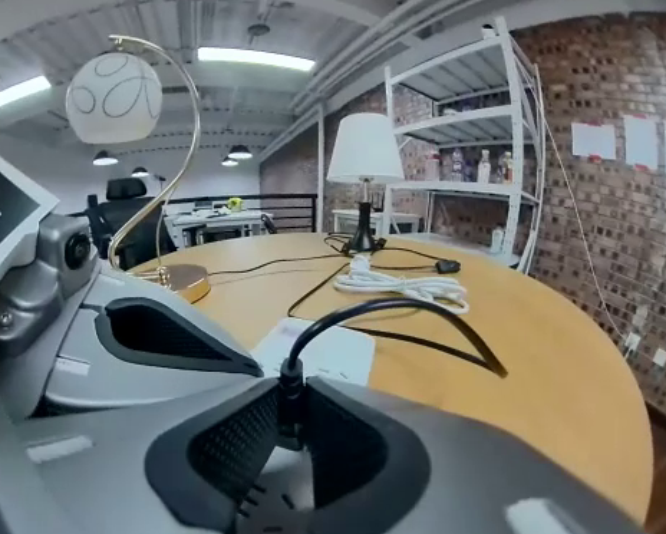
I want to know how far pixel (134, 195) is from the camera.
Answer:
1.141 m
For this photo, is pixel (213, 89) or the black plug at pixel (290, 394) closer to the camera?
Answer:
the black plug at pixel (290, 394)
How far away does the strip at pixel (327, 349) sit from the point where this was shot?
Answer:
0.153 m
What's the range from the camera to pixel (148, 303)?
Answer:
0.092 m
